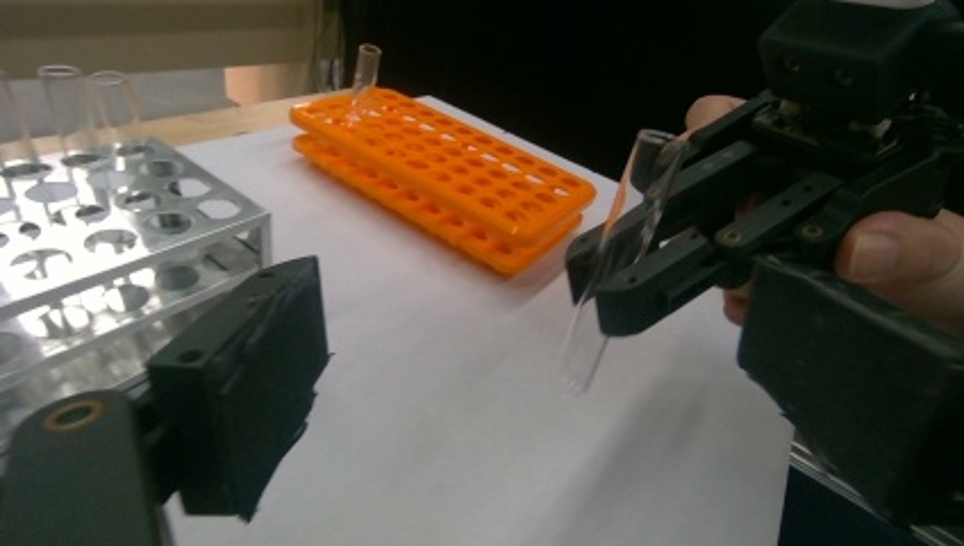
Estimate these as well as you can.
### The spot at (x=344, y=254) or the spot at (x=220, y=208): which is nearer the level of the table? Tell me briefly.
Of the spot at (x=344, y=254) and the spot at (x=220, y=208), the spot at (x=344, y=254) is lower.

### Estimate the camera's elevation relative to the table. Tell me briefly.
The lens's height over the table is 212 millimetres.

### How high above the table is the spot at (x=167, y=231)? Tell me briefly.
Relative to the table, the height of the spot at (x=167, y=231) is 73 millimetres.

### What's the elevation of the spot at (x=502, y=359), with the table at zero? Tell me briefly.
Measured up from the table, the spot at (x=502, y=359) is at 0 millimetres.

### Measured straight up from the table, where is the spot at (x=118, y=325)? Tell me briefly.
Relative to the table, the height of the spot at (x=118, y=325) is 44 millimetres.

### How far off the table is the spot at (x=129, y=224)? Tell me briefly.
The spot at (x=129, y=224) is 74 millimetres above the table.

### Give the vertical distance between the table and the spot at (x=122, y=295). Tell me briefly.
Measured up from the table, the spot at (x=122, y=295) is at 49 millimetres.

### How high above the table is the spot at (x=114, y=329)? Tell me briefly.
Measured up from the table, the spot at (x=114, y=329) is at 43 millimetres.

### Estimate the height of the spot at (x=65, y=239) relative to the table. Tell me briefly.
Measured up from the table, the spot at (x=65, y=239) is at 75 millimetres.

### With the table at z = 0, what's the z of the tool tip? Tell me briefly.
The tool tip's height over the table is 147 millimetres.

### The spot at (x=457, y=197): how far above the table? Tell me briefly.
Relative to the table, the height of the spot at (x=457, y=197) is 47 millimetres.

